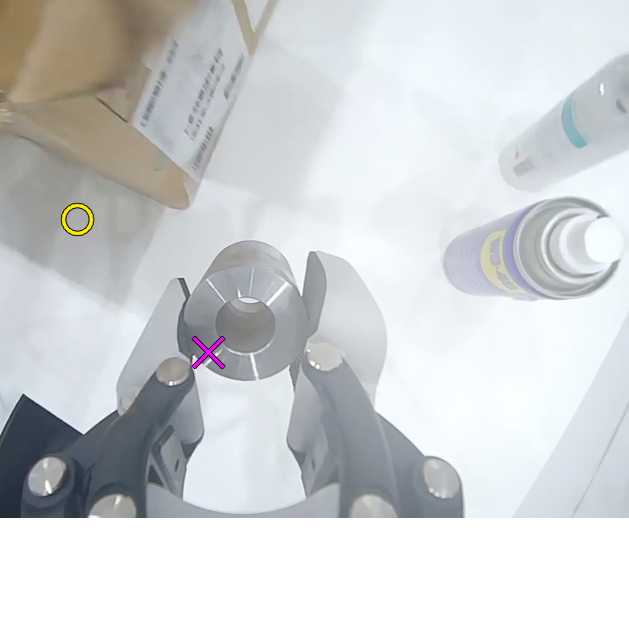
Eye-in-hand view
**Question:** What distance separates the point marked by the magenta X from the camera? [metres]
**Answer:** 0.103 m

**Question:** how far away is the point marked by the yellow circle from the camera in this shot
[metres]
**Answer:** 0.265 m

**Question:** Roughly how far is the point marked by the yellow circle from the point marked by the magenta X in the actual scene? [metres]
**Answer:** 0.241 m

